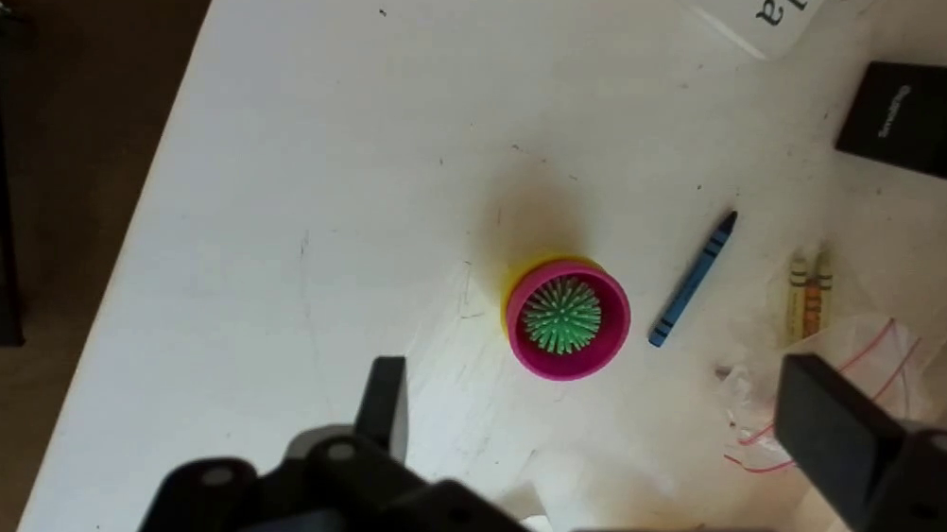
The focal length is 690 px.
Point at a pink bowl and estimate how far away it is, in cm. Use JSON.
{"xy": [613, 322], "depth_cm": 33.6}
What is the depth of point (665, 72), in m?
0.346
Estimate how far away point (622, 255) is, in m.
0.380
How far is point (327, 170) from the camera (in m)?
0.337
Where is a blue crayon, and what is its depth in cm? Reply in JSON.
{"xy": [694, 279], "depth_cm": 38.5}
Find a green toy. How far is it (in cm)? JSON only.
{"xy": [562, 316], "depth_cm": 33.4}
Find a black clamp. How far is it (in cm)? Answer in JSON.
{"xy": [943, 127], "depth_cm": 30.4}
